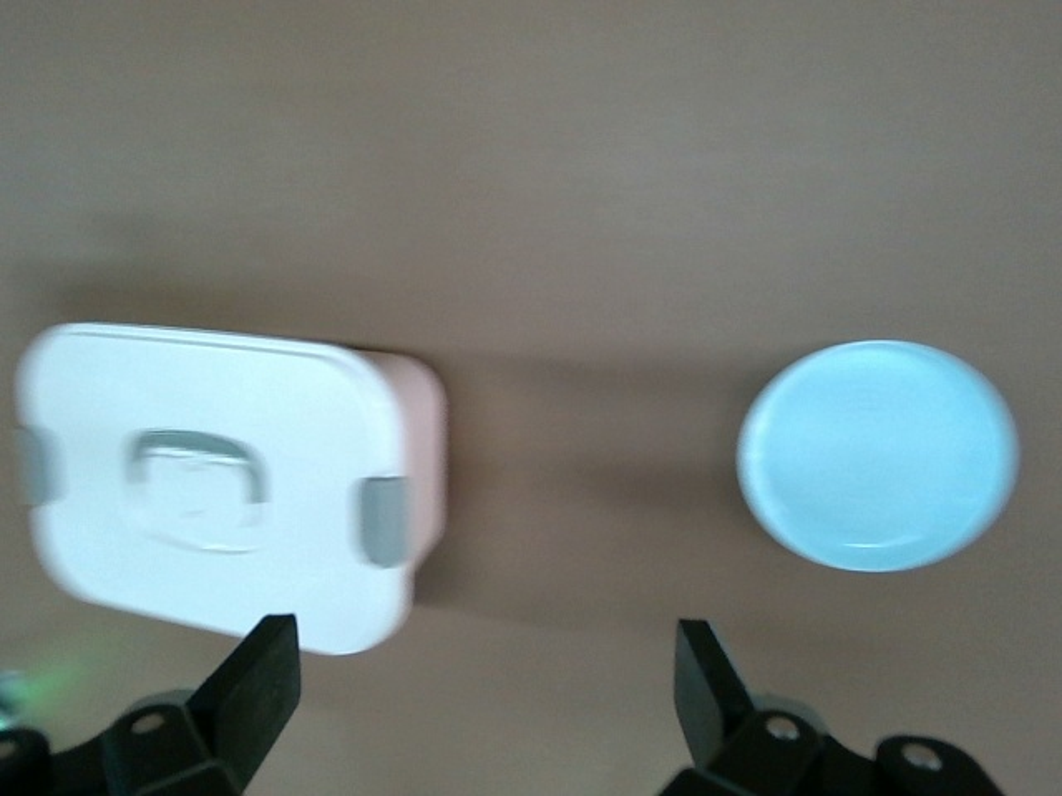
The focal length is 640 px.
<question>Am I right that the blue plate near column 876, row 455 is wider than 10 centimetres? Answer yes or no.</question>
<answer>yes</answer>
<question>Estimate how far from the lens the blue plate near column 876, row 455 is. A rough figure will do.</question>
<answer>0.50 metres</answer>
